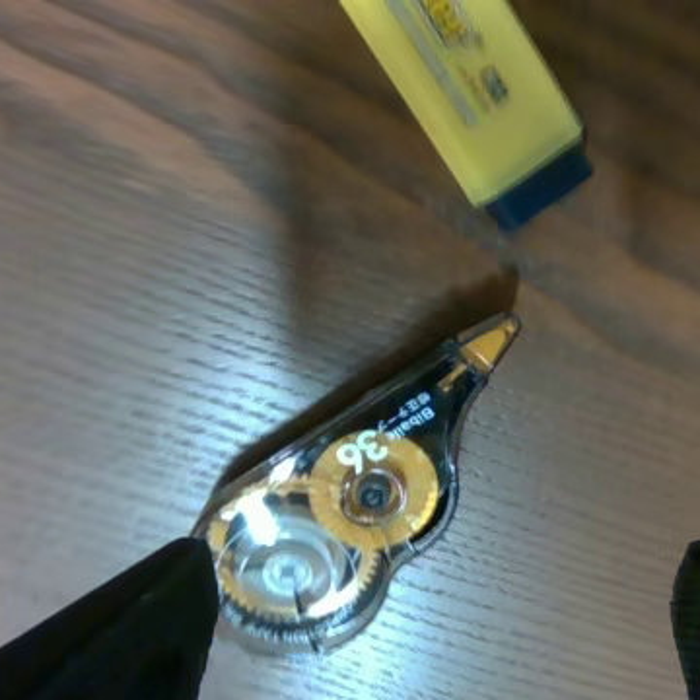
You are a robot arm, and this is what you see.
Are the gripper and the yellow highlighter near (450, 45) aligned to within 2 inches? nope
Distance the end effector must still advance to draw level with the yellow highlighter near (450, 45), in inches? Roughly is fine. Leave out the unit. 2
